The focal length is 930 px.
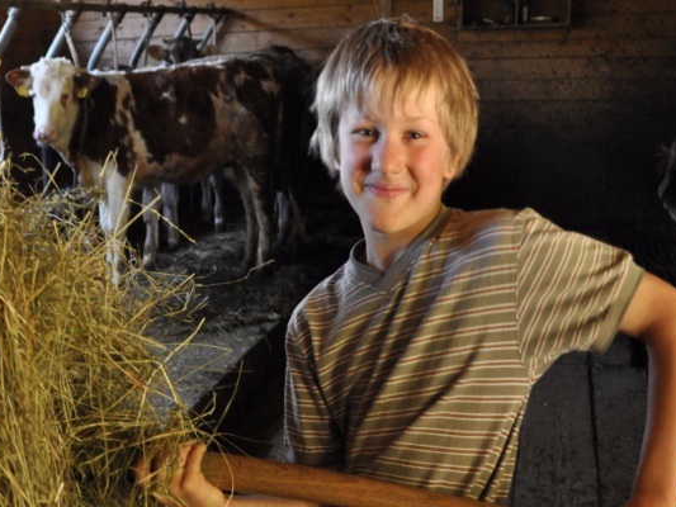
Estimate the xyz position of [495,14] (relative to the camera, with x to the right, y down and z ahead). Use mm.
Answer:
(1101, -1699, 6831)

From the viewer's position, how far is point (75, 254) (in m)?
1.21

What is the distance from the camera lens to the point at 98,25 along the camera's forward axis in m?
7.33

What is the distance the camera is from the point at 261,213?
226 inches

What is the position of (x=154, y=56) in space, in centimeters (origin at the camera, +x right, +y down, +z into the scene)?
(-134, -144, 669)

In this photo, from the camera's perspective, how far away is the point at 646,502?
1.31 m

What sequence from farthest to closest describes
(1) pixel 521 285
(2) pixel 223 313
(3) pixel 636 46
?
(3) pixel 636 46, (2) pixel 223 313, (1) pixel 521 285

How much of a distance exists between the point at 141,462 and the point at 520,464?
2272 millimetres

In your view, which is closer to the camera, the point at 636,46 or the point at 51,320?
the point at 51,320

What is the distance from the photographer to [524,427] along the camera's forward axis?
355 centimetres

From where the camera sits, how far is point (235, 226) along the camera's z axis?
710 cm

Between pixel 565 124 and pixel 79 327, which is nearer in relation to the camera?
pixel 79 327

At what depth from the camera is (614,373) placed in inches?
166

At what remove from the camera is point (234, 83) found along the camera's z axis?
5711 mm

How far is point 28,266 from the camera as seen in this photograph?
40.6 inches

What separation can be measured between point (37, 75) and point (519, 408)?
4.15 m

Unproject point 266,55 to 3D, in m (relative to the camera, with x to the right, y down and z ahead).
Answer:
(-0.48, -1.35, 6.32)

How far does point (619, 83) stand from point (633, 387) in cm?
332

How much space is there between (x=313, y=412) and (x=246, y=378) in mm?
2544

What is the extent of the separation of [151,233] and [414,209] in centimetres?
422

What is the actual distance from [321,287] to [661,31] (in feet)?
19.0

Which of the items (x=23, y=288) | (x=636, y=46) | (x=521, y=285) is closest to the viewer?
(x=23, y=288)
